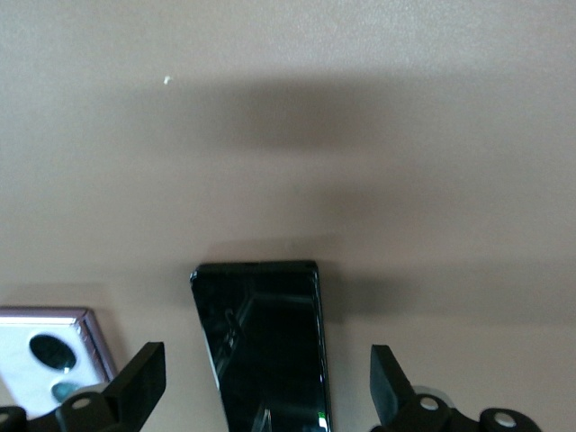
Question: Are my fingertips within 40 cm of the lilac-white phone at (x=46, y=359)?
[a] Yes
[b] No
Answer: [a]

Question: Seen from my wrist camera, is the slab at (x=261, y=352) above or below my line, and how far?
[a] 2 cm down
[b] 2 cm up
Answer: [a]

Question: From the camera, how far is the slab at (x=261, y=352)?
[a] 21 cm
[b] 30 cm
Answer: [a]

